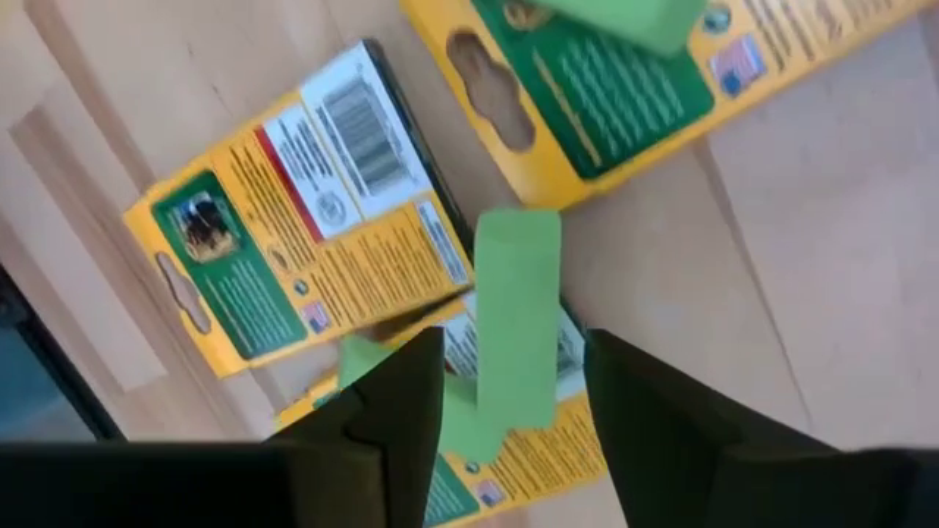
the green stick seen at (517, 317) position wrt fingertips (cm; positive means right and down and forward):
+0.1, -0.2, +1.2
